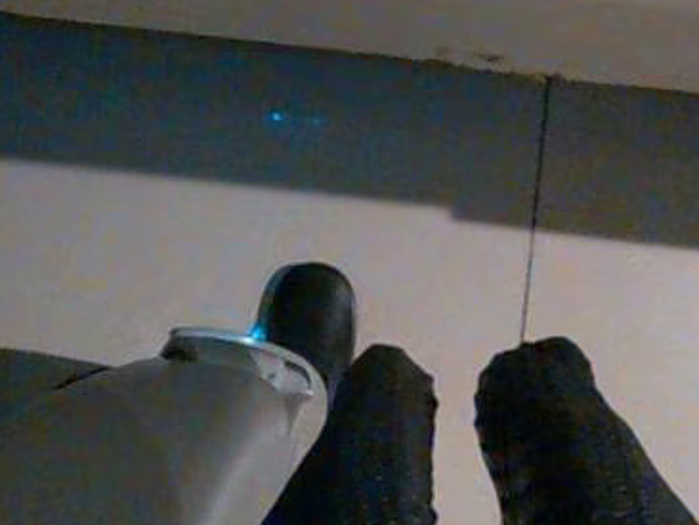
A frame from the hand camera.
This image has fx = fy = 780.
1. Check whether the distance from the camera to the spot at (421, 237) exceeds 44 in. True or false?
False
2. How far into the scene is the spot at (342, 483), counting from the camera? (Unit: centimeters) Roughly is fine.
7 cm
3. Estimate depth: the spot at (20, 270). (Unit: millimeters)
617 mm
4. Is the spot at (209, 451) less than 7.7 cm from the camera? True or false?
False
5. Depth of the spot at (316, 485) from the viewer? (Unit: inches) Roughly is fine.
3 in
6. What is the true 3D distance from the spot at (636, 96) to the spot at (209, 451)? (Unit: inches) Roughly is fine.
21 in
